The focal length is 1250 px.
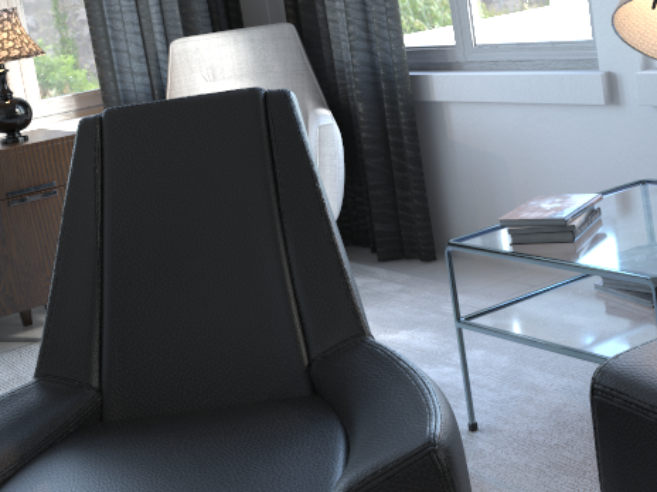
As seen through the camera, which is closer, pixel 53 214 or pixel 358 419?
pixel 358 419

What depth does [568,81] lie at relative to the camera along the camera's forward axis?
3388 mm

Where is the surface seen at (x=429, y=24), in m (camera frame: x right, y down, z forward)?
(0.33, -0.71, 4.00)

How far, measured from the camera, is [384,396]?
1.72 metres

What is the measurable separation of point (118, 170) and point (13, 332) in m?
2.10

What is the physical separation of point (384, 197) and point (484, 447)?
5.46 feet

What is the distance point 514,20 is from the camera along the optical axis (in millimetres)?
3647

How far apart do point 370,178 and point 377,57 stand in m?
0.40

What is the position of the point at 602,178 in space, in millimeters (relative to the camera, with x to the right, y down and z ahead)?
(754, -185, 3421)

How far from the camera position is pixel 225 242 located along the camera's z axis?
2044mm

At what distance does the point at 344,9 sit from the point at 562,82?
36.1 inches

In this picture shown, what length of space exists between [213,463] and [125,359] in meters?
0.38

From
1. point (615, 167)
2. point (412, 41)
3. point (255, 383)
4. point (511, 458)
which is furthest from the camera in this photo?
point (412, 41)

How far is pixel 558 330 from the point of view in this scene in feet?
7.99

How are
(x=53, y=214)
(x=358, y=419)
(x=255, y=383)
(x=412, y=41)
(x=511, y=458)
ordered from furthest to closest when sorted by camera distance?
(x=412, y=41) → (x=53, y=214) → (x=511, y=458) → (x=255, y=383) → (x=358, y=419)

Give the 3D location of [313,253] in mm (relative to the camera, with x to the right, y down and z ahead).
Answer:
(-23, 12, 2014)

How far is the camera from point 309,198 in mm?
2035

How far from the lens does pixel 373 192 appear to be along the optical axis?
411 centimetres

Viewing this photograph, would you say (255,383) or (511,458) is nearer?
(255,383)

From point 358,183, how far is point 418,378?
2.64 meters

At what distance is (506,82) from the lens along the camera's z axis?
361 cm

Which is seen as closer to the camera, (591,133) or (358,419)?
(358,419)

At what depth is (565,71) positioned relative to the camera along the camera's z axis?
3435 millimetres
